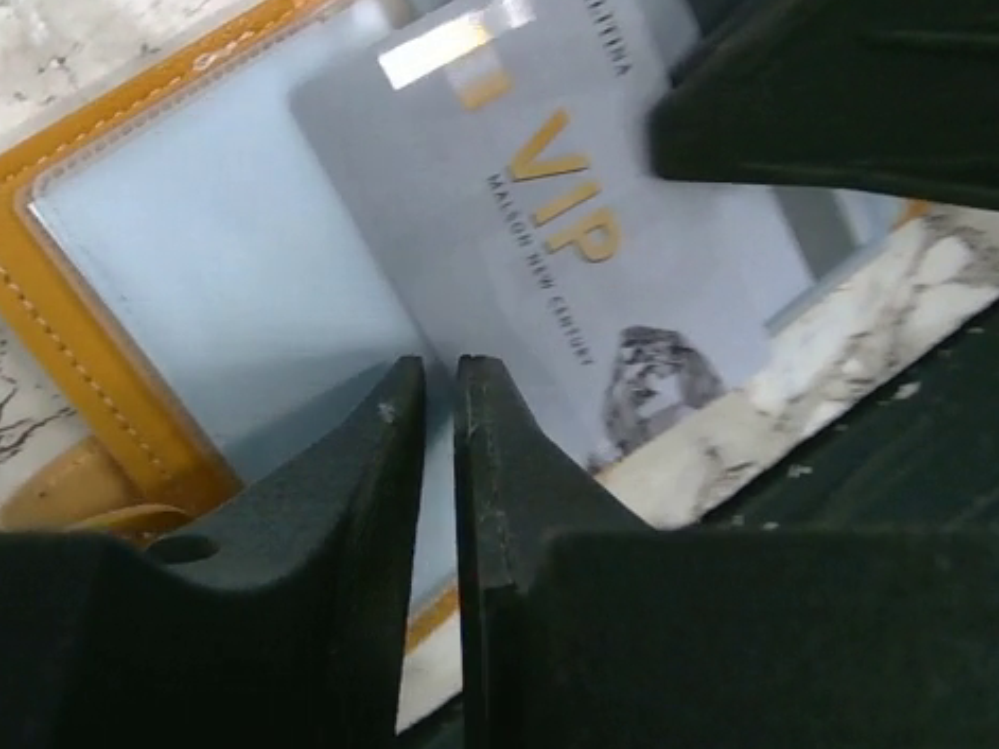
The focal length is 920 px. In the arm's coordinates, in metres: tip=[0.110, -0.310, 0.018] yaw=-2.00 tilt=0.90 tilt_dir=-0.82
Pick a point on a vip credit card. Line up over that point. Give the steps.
Vip credit card: at (599, 272)
Where the gripper would land: (420, 367)
Offset right in the image ≈ 0.030 m
Offset up in the image ≈ 0.016 m
Image right, in the arm's axes = (cos(yaw), sin(yaw)) = (cos(-2.00), sin(-2.00)) = (-0.416, -0.909)
Image up, in the arm's axes = (-sin(yaw), cos(yaw)) = (0.909, -0.416)
Move = offset right * image right + offset up * image up = 0.030 * (-0.416, -0.909) + 0.016 * (0.909, -0.416) = (0.002, -0.034) m
Target = tip + move = (0.110, -0.310) + (0.002, -0.034) = (0.112, -0.344) m
Length of the move = sqrt(0.002^2 + (-0.034)^2) = 0.034 m
Already lined up (within 0.02 m)? 0.034 >= 0.02, so no
